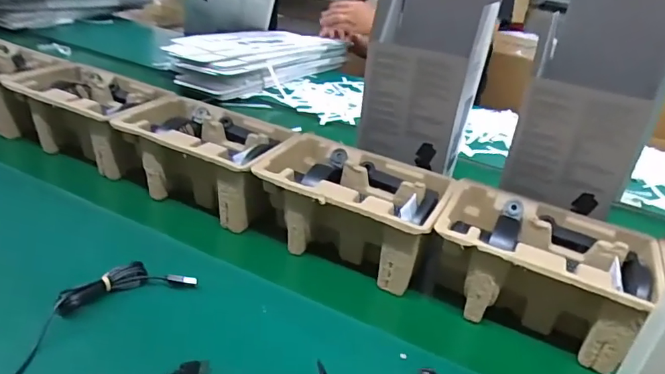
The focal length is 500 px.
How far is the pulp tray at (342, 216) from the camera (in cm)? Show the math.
Endpoints: (251, 168), (427, 238)
True span: about 24.2 cm
Span in the image = sqrt((427 - 251)^2 + (238 - 168)^2) = 189 px
Depth = focal length * true span / span in the image = 500 * 24.2 / 189 = 64.0 cm
